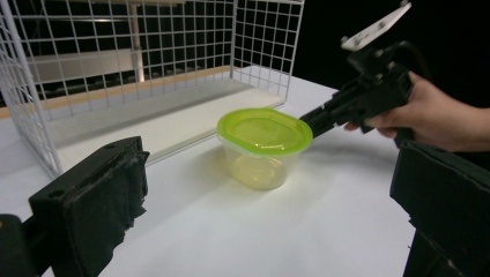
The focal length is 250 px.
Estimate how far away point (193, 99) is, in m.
0.455
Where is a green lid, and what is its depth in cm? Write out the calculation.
Location: (262, 129)
Opposite edges: (217, 130), (311, 130)
Span in pixels = 311 − 217 = 94 px
Real span ≈ 10.7 cm
Distance = focal length × real span ÷ span in pixels = 250 × 10.7 ÷ 94 = 28.5 cm
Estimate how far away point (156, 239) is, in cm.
21.7
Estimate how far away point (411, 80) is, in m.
0.296
